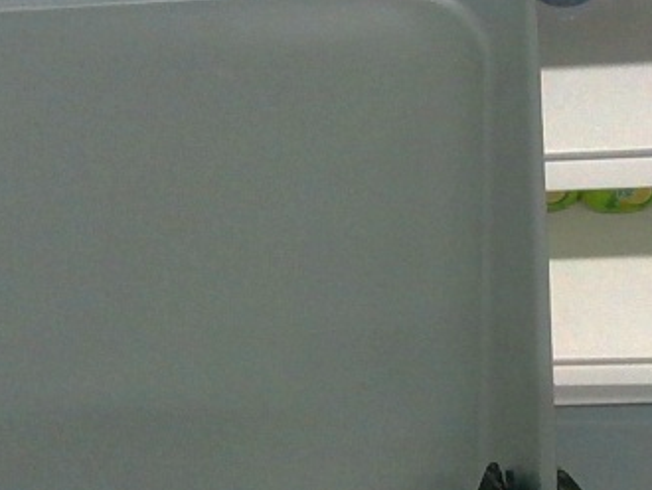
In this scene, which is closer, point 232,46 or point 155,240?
point 155,240

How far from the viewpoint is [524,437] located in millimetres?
93

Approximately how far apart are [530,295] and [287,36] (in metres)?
0.086

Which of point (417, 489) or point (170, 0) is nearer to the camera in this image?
point (417, 489)

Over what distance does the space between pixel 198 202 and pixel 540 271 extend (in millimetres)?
65

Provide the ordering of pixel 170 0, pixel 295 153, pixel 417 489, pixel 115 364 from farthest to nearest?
pixel 170 0
pixel 295 153
pixel 115 364
pixel 417 489

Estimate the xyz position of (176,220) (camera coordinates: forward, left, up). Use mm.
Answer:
(142, 25, 4)

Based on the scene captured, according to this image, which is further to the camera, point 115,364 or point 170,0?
point 170,0

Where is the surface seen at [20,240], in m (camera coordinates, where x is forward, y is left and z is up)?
(0.145, 0.052, 0.000)

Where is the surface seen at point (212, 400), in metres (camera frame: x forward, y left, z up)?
(0.119, 0.017, -0.023)

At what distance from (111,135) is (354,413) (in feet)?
0.251

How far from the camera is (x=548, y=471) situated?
0.086 m

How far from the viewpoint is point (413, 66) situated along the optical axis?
0.154 m

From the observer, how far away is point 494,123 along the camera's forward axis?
0.138 m

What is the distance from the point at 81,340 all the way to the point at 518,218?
0.070m

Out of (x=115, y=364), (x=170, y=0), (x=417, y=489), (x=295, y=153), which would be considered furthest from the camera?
(x=170, y=0)

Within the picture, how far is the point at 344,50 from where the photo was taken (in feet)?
0.525

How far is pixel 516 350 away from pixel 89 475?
6.3 cm

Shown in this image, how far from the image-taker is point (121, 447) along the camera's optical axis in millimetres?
117

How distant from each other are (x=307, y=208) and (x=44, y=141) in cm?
5.5

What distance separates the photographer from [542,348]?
97mm

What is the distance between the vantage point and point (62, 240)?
144mm

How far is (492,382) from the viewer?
0.361 ft
